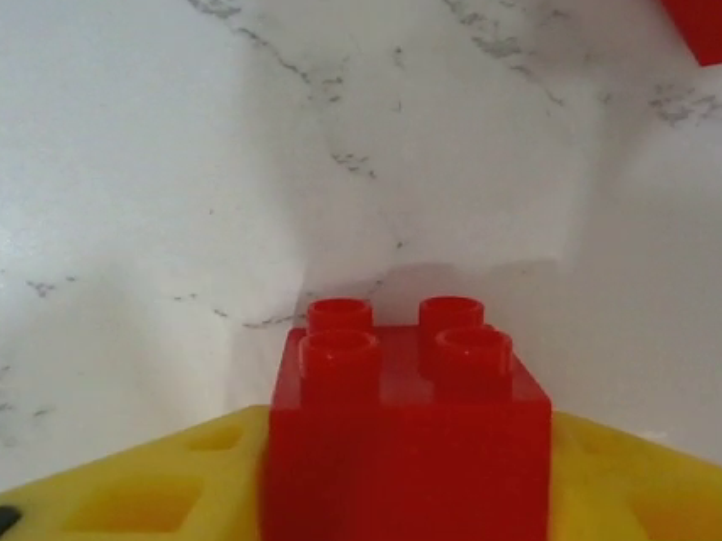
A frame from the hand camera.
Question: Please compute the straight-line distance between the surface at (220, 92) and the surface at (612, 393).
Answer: 3.1 in

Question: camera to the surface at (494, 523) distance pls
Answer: 3.1 in

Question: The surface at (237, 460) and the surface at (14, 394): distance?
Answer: 1.8 in

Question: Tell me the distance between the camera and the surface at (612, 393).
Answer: 4.3 in

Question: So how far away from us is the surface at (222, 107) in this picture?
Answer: 3.7 in

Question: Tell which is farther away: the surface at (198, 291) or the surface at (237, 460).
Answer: the surface at (198, 291)

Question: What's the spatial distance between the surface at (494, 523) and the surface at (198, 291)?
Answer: 2.1 in

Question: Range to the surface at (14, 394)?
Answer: 4.0 in

